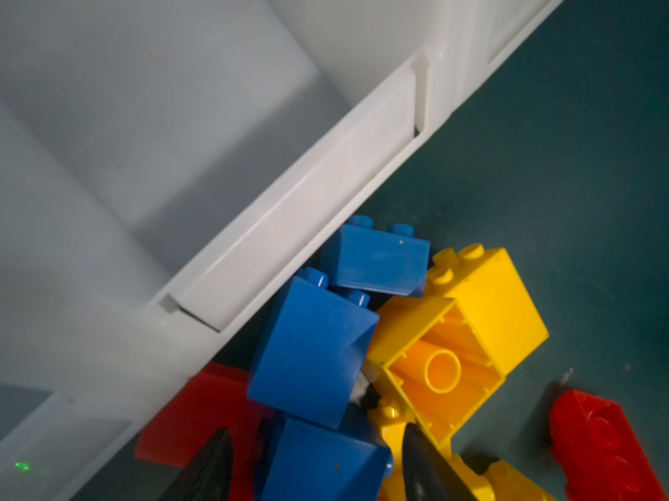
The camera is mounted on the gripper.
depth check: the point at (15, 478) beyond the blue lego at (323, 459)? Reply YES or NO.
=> NO
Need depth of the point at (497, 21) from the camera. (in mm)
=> approx. 91mm
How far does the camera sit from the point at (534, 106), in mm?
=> approx. 157mm
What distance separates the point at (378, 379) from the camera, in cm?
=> approx. 10.2cm
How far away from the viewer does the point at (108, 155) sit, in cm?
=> approx. 10.0cm
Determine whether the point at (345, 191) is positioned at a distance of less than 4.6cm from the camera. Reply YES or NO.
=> NO
